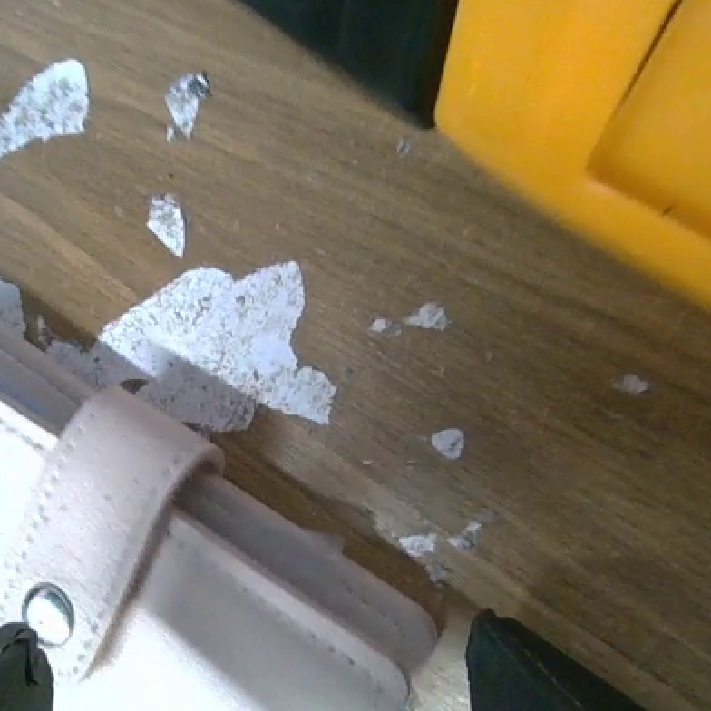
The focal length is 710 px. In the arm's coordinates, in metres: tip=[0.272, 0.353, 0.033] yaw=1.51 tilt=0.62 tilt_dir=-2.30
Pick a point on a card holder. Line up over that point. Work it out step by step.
Card holder: pixel (231, 659)
Going straight down, the gripper lands at: (279, 645)
Offset right in the picture ≈ -0.008 m
Offset up in the picture ≈ -0.003 m
Picture right, in the arm's axes = (cos(yaw), sin(yaw)) = (cos(1.51), sin(1.51)) = (0.061, 0.998)
Picture up, in the arm's axes = (-sin(yaw), cos(yaw)) = (-0.998, 0.061)
Move = offset right * picture right + offset up * picture up = -0.008 * (0.061, 0.998) + (-0.003) * (-0.998, 0.061) = (0.003, -0.008) m
Goal = tip + move = (0.272, 0.353) + (0.003, -0.008) = (0.275, 0.345) m
Length of the move = sqrt(0.003^2 + (-0.008)^2) = 0.009 m
Lined up to begin with (within 0.02 m)? 0.009 < 0.02, so yes
